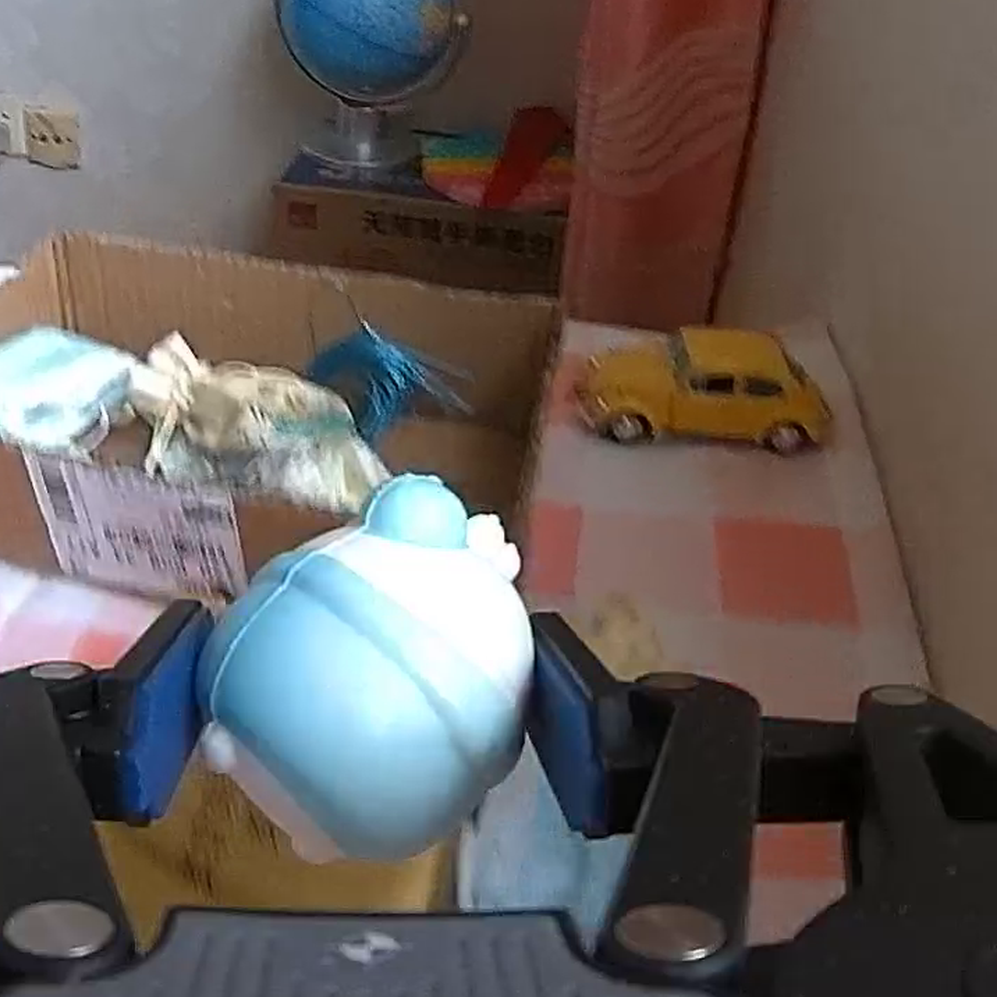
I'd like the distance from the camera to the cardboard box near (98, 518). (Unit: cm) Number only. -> 34.4
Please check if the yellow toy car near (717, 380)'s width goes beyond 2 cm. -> yes
